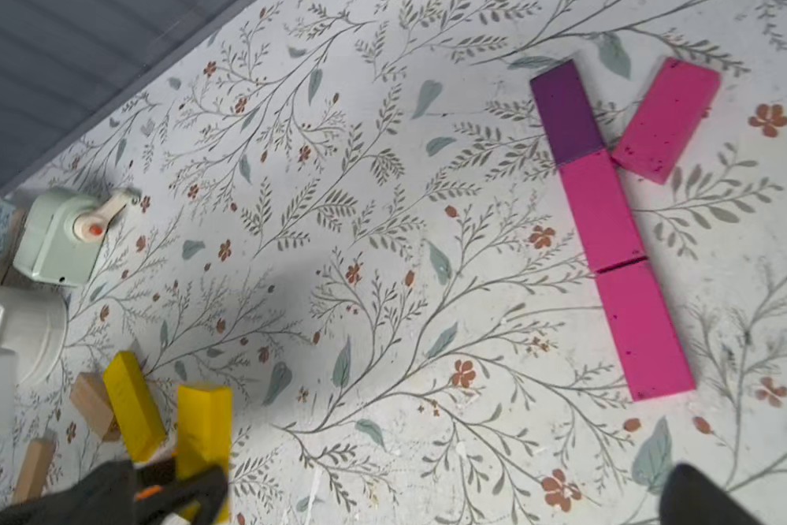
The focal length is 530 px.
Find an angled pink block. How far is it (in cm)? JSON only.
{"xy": [589, 176], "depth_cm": 30.0}
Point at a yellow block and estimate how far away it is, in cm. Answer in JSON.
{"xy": [206, 403], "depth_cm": 24.7}
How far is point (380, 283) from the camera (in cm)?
37.2
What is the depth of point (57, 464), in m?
0.51
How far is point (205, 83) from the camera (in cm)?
55.6
